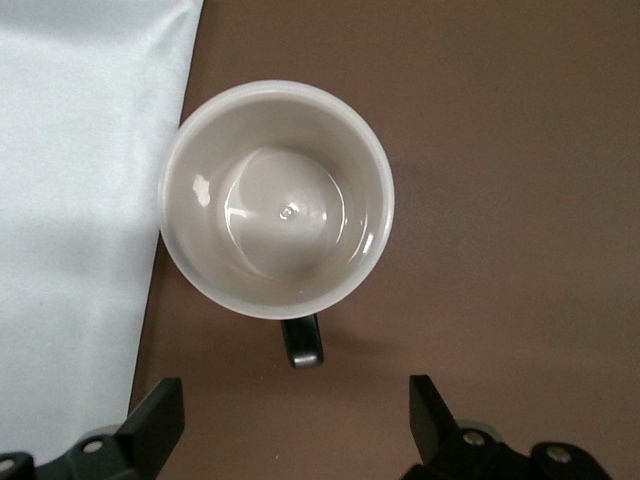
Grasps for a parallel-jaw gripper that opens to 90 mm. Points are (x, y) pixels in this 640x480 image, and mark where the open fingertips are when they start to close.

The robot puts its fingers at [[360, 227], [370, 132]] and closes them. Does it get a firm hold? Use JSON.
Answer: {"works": false, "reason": "finger_hits_object"}

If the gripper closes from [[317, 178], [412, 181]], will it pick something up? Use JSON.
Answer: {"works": true}

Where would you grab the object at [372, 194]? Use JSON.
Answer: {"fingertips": [[324, 168], [377, 125]]}

